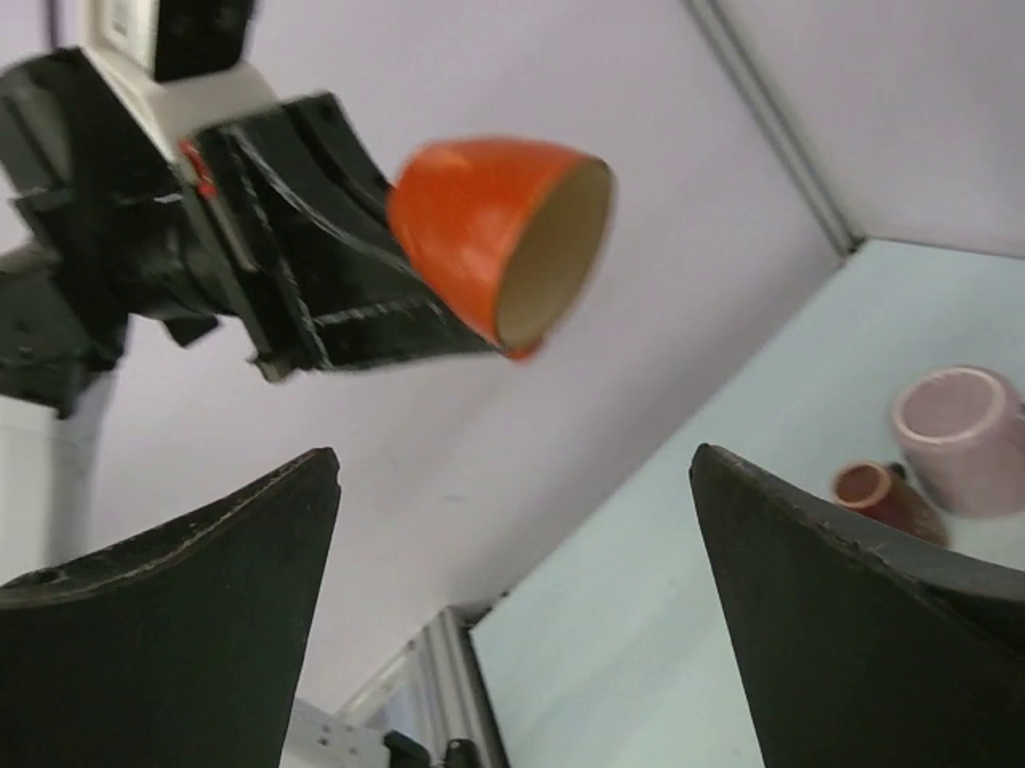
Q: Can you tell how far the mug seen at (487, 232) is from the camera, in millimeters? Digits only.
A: 174
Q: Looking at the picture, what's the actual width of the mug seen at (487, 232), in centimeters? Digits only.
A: 6.8
